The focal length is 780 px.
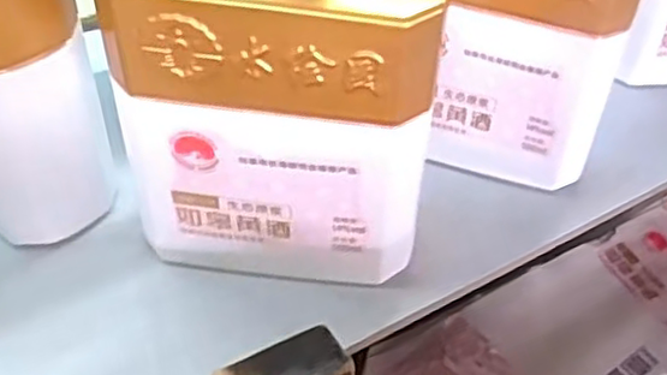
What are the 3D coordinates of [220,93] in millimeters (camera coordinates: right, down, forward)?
(-36, -31, 262)

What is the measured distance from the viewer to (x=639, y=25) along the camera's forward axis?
15.69 inches

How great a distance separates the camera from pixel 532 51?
31.8cm

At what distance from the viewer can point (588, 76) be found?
32.5 centimetres

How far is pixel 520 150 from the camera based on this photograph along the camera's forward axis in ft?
1.165

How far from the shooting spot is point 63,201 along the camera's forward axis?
0.327m

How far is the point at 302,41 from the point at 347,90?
0.022m

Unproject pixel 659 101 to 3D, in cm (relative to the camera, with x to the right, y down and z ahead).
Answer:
(19.0, -5.0, 43.6)

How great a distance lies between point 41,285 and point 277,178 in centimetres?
11.4

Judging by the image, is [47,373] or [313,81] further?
[47,373]

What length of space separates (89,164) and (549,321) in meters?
0.277

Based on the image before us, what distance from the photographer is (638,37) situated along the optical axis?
404 millimetres

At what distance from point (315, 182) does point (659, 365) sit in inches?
10.62

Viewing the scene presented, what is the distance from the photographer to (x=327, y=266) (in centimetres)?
31.8

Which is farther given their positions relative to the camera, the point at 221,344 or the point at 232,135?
the point at 221,344

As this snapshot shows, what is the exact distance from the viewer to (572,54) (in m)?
0.314

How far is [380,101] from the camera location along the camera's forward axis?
255 mm

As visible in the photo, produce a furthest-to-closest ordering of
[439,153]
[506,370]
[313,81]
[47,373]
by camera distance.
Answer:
[506,370] > [439,153] > [47,373] > [313,81]

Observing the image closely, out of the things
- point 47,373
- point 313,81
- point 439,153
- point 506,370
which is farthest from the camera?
point 506,370

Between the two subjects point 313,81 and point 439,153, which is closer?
point 313,81

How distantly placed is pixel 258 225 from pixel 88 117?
77 millimetres

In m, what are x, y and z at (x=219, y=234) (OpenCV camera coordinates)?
(-0.044, 0.018, 0.316)

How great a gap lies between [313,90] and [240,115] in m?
0.030
